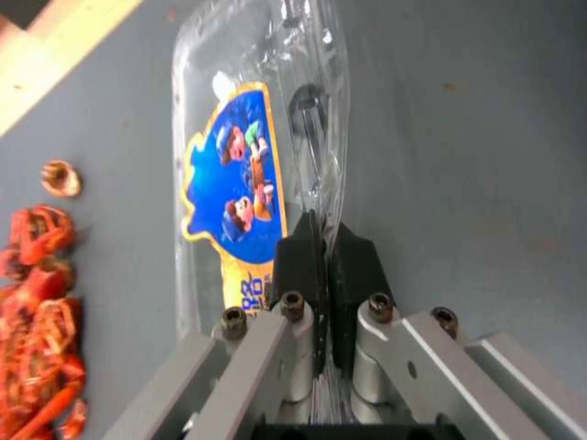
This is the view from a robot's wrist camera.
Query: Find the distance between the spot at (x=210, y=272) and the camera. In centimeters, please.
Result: 17.6 cm
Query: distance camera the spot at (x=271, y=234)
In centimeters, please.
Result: 15.7 cm
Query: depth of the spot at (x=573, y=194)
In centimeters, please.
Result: 11.6 cm
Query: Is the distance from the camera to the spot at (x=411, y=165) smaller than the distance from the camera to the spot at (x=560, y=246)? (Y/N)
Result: N
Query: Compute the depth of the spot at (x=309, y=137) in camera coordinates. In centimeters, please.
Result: 15.1 cm
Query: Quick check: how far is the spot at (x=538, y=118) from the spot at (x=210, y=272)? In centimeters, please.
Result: 17.3 cm
